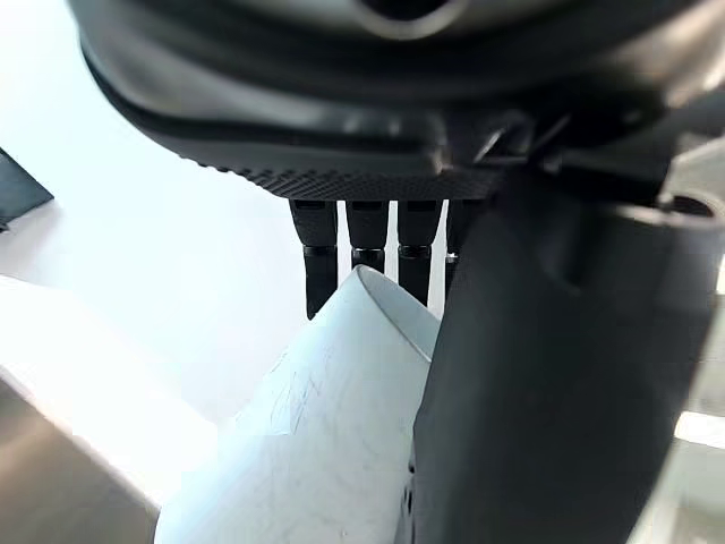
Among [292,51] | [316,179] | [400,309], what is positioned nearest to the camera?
[292,51]

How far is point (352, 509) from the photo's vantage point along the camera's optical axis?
66 mm

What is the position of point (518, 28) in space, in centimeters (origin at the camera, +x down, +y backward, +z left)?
(-2.8, -3.6, -1.5)

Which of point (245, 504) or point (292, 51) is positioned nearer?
point (292, 51)

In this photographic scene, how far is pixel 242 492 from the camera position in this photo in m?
0.071

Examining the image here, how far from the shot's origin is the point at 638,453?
46mm

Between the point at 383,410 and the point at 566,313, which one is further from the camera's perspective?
the point at 383,410

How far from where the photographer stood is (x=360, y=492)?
66mm

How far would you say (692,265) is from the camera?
0.044m

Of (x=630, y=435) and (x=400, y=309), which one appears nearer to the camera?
(x=630, y=435)

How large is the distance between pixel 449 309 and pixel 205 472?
2.67 inches

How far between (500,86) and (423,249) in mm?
102

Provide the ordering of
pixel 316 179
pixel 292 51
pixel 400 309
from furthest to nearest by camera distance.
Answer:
pixel 400 309, pixel 316 179, pixel 292 51

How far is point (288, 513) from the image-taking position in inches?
2.65

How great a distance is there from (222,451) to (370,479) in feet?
0.123

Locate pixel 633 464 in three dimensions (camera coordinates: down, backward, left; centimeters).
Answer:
(2.4, -4.6, -3.5)

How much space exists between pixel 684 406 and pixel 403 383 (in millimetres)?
44

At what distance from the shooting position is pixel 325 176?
0.205ft

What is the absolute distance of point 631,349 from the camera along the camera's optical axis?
0.045 meters

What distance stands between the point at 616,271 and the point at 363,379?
0.159 feet

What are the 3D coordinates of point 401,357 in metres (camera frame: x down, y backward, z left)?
(0.014, -0.071, -0.005)

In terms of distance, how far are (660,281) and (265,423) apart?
76 millimetres

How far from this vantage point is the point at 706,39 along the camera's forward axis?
0.035 m
